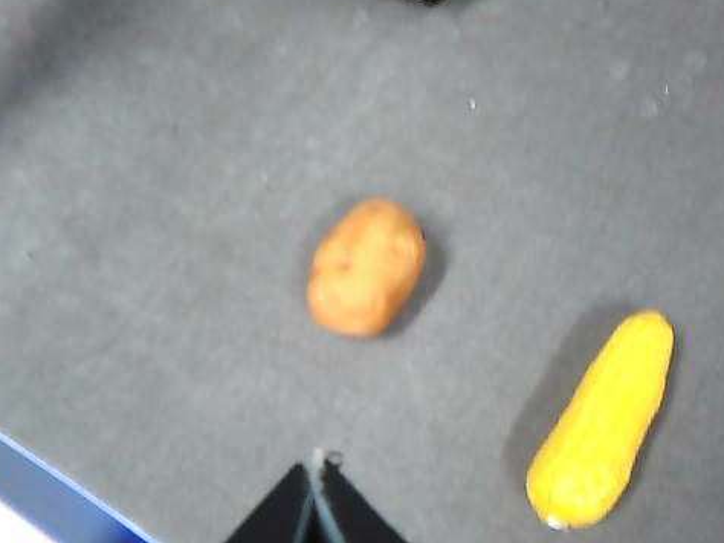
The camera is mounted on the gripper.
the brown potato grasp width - 6.2 centimeters.
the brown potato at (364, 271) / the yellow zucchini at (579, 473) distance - 16.0 centimeters.
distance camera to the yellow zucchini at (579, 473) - 35.1 centimeters.
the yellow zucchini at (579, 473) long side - 13.3 centimeters.
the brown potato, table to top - 5.6 centimeters.
